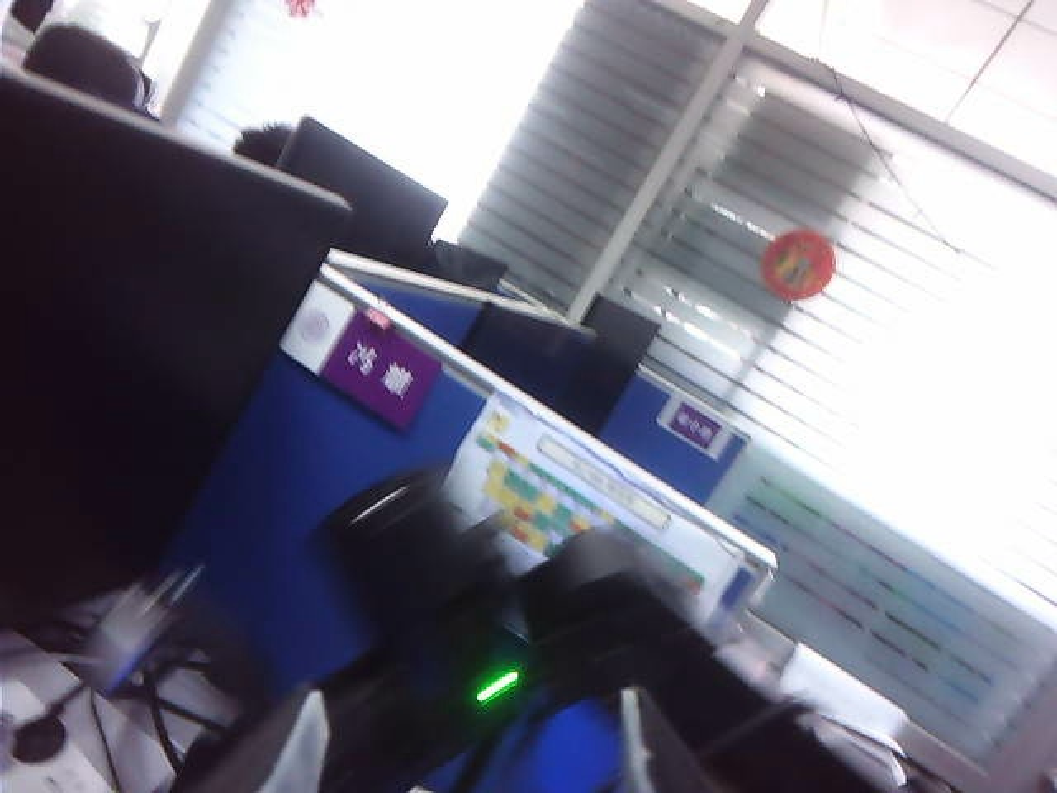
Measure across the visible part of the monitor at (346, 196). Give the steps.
Actual span ≈ 30.3 cm
Edge pixels: (282, 157), (428, 246)
Apparent span = √((428 - 282)² + (246 - 157)²) = 171 px
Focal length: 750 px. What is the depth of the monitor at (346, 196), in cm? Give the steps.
Distance = focal length × actual span / apparent span = 750 × 30.3 / 171 = 132.9 cm
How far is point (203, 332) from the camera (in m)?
0.514
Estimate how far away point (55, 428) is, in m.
0.444
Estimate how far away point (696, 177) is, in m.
1.927
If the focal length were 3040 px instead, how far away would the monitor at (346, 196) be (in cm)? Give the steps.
Distance = focal length × actual span / apparent span = 3040 × 30.3 / 171 = 538.7 cm
